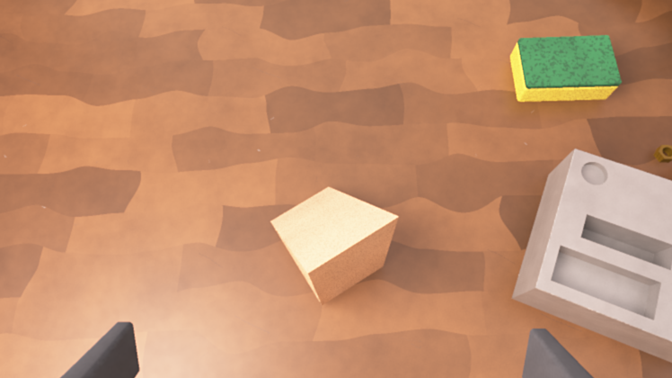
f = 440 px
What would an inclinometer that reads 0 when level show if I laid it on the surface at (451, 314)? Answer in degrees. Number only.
0
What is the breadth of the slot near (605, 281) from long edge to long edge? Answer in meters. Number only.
0.03
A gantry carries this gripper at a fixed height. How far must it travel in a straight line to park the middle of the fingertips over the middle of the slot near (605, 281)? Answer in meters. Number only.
0.23
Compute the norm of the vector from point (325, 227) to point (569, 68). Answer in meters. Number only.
0.33
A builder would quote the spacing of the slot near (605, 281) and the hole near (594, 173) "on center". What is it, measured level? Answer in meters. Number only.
0.10
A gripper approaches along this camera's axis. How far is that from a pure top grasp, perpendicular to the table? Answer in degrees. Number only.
23
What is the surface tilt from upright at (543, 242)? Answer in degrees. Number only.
0
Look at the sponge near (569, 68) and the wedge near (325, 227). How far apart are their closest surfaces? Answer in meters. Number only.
0.23
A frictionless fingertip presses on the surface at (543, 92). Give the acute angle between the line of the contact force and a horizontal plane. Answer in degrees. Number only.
1
